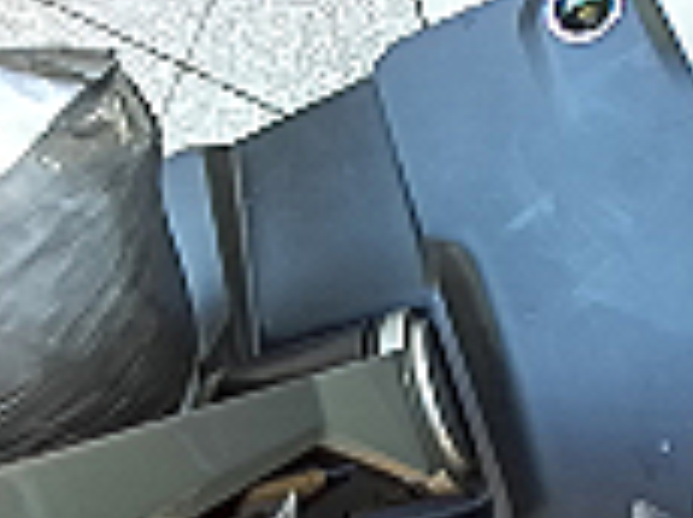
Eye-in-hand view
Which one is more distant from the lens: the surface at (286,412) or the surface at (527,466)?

The surface at (527,466).

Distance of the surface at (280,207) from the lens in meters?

0.544 m.

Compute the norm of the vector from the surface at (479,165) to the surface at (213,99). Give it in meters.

0.578 m.

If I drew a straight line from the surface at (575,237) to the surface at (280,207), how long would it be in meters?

0.284 m.

